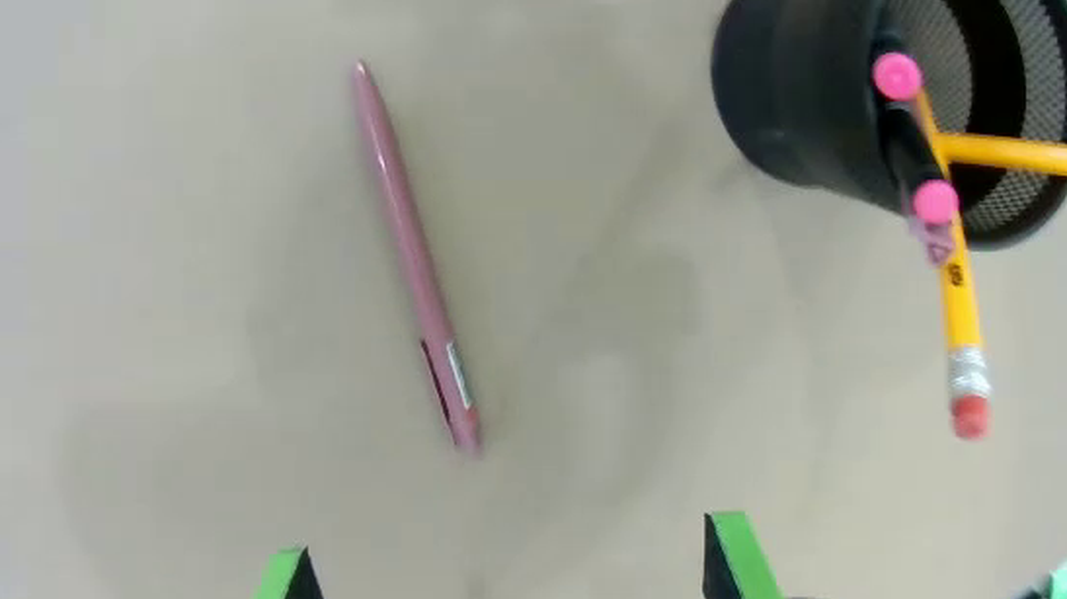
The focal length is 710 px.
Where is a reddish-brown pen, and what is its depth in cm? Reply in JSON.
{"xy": [412, 258], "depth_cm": 23.6}
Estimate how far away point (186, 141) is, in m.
0.221
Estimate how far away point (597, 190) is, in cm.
23.8
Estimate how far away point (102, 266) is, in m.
0.233
